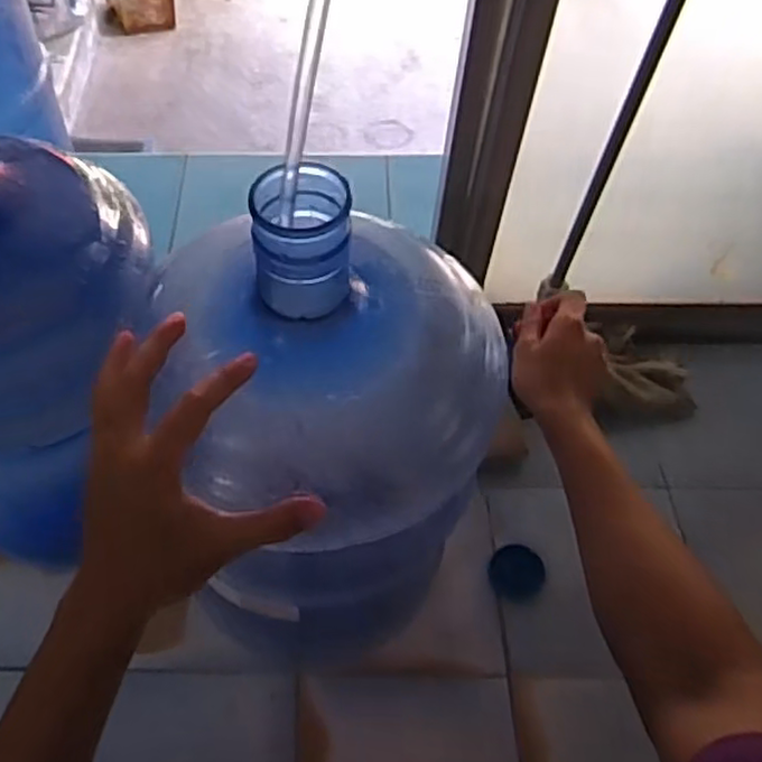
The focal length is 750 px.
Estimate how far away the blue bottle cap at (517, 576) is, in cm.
76.9
